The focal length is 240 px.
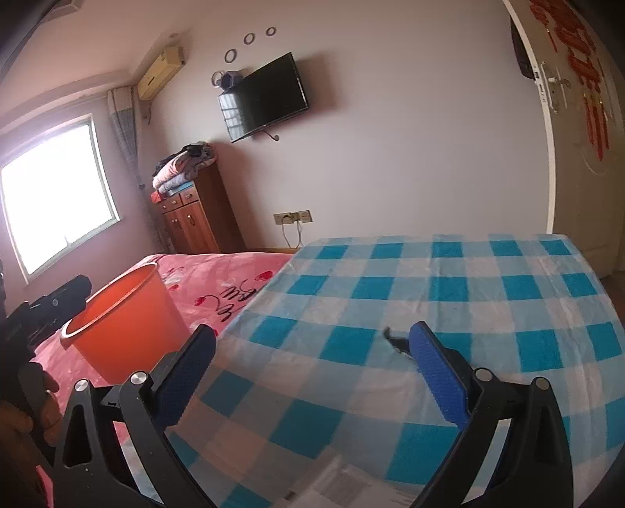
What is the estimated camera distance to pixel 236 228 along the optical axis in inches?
85.74

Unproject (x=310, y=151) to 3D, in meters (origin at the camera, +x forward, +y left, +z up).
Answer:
(1.482, 0.029, 0.708)

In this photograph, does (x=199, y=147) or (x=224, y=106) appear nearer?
(x=224, y=106)

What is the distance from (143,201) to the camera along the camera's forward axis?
219.5cm

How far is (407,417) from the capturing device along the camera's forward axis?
6.54 inches

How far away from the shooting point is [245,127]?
4.965 ft

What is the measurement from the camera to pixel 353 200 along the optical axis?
5.016 feet

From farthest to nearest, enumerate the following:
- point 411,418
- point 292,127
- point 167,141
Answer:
1. point 167,141
2. point 292,127
3. point 411,418

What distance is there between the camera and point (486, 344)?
0.197 meters

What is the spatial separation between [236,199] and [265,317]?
6.199 feet

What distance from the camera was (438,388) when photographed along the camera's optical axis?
74 millimetres

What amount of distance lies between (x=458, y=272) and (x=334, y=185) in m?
1.322

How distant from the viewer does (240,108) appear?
56.84 inches

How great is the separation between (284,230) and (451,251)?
5.449 feet

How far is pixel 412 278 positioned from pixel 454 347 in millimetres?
143

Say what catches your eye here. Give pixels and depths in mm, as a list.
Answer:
- checked counter (449, 289): 291 mm
- dark scrap (397, 341): 250 mm

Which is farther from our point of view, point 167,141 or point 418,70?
point 167,141

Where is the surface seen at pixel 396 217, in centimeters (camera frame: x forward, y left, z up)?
(144.4, -51.6, 26.2)
